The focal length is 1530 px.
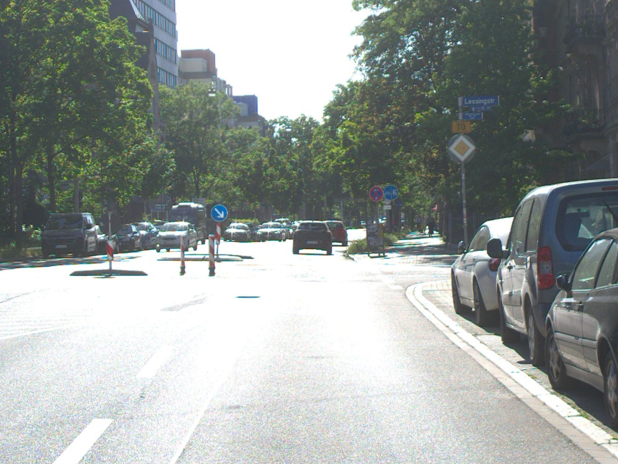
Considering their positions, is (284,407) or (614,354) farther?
(284,407)

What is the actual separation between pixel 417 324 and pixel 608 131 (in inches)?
1503

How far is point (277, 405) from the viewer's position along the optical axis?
1247 cm

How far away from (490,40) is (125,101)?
1933 centimetres

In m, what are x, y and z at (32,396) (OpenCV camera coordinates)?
(-2.32, 1.37, 12.83)

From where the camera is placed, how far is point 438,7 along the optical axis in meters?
68.9

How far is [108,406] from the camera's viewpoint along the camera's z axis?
1237 centimetres

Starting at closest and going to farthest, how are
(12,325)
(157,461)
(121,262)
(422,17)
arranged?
(157,461) → (12,325) → (121,262) → (422,17)

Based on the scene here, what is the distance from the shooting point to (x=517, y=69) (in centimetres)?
6281

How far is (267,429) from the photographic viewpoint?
11.2 m

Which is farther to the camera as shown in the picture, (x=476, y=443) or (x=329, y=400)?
(x=329, y=400)

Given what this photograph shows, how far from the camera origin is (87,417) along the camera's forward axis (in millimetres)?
11643

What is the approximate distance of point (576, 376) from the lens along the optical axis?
1304cm

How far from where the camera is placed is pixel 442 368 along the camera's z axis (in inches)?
609

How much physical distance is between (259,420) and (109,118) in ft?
189

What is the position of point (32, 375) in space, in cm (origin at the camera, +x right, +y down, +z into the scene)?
(-259, 134, 1436)

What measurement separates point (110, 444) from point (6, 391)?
10.5 feet

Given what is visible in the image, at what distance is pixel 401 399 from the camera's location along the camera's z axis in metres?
13.0

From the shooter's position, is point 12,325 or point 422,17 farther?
point 422,17

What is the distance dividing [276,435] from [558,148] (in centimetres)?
6341

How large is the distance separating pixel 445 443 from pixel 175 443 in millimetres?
1840

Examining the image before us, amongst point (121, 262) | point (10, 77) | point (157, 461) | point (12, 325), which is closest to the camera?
point (157, 461)

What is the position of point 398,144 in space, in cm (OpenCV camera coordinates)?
(452, -440, 7769)
